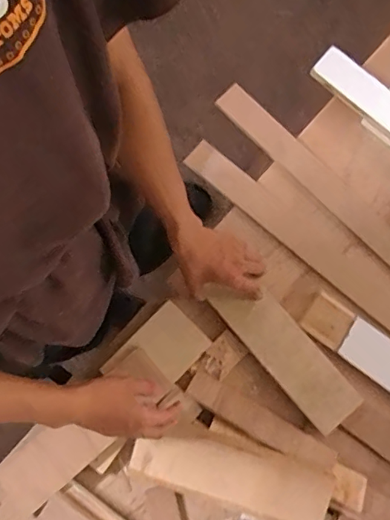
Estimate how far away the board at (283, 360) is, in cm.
71.1
